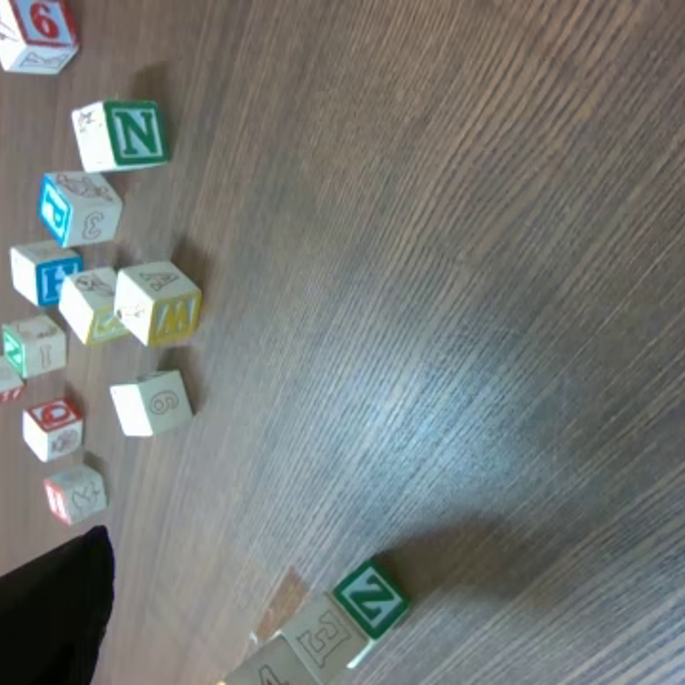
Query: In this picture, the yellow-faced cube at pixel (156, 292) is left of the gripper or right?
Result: It's left for the yellow-faced cube at pixel (156, 292).
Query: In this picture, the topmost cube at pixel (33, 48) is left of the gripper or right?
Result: It's left for the topmost cube at pixel (33, 48).
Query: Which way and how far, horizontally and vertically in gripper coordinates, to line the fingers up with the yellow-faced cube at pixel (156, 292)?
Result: Shift 12.8 cm to the left and 3.4 cm down.
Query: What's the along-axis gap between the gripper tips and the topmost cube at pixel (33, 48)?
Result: That'd be 27.8 cm.
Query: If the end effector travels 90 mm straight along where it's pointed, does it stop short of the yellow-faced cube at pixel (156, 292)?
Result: yes
